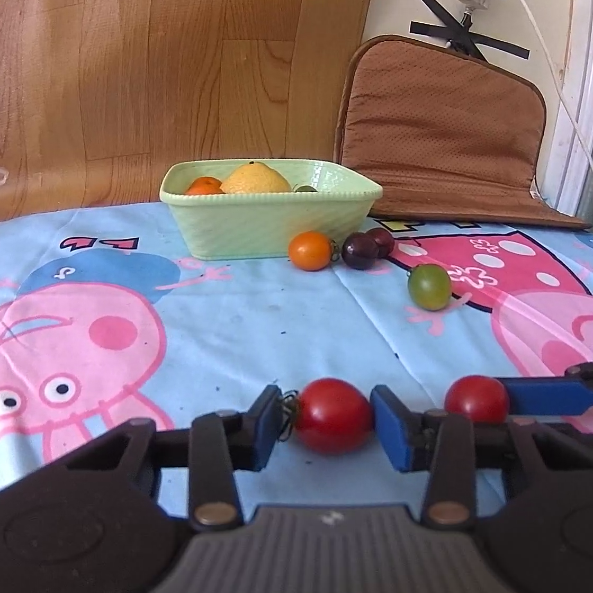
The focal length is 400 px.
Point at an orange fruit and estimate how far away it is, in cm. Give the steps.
Pixel: (311, 249)
Edges: (288, 251), (333, 251)
Apparent size = 333 − 288 = 45 px
Real size ≈ 3.1 cm
Depth = focal length × real size / apparent size = 400 × 3.1 / 45 = 27.6 cm
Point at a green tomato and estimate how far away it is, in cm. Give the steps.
Pixel: (429, 285)
Edges: (429, 263), (429, 310)
Apparent size = 310 − 263 = 47 px
Real size ≈ 2.9 cm
Depth = focal length × real size / apparent size = 400 × 2.9 / 47 = 24.7 cm
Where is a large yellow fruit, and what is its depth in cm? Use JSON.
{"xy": [255, 177], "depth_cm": 28.7}
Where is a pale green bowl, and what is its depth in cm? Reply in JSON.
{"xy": [249, 225], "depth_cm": 26.7}
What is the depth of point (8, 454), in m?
0.113
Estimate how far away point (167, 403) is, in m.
0.159
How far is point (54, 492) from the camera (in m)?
0.053
